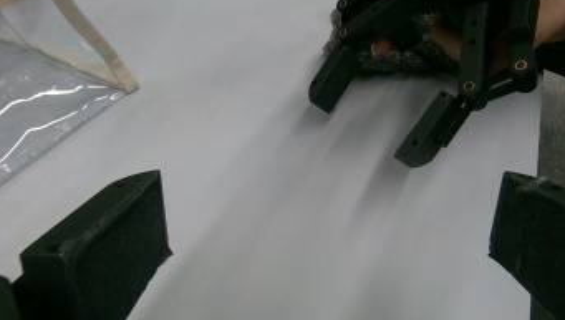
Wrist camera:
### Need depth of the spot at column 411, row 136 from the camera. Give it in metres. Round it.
about 0.17 metres

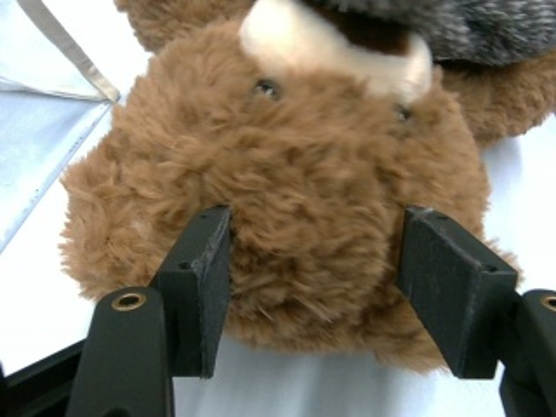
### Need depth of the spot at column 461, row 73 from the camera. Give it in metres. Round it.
about 0.16 metres

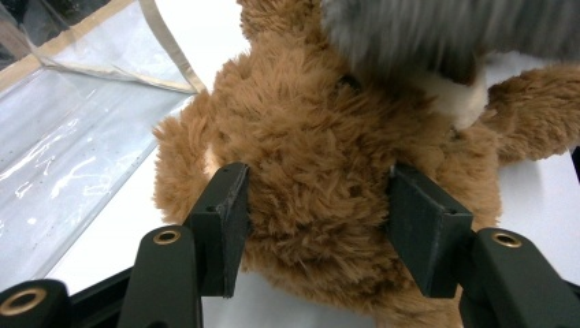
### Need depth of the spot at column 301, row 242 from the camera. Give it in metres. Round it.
about 0.09 metres

